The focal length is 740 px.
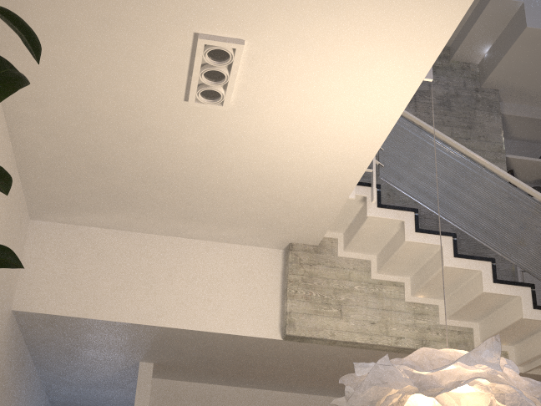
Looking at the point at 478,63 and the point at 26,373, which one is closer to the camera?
the point at 26,373

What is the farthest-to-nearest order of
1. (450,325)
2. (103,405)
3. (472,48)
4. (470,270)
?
(103,405), (472,48), (450,325), (470,270)

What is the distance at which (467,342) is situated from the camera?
6317 mm

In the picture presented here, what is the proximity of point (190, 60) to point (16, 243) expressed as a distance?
245 cm

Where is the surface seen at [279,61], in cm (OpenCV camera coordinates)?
(5, -80, 420)

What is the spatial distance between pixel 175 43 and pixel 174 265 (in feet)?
8.71

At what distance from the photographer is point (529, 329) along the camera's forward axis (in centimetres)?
594

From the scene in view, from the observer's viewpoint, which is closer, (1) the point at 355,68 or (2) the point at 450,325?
(1) the point at 355,68

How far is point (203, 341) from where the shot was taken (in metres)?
6.36

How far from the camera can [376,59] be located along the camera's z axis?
164 inches

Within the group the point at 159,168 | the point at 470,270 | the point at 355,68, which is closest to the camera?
the point at 355,68

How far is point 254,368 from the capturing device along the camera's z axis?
7.11 m

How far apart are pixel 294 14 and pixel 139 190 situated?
2.30 metres

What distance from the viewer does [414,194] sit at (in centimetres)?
580

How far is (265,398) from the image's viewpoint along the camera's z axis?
7.85 m

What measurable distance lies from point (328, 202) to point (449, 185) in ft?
3.19

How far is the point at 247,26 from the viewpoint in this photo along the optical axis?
3948 millimetres

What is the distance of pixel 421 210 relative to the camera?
6804 mm

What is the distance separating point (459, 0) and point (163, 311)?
3538 mm

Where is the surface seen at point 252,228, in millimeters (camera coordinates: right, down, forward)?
(-152, 214, 6197)

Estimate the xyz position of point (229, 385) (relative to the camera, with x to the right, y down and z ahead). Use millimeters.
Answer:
(-439, 1940, 7797)

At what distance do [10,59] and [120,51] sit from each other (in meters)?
0.68
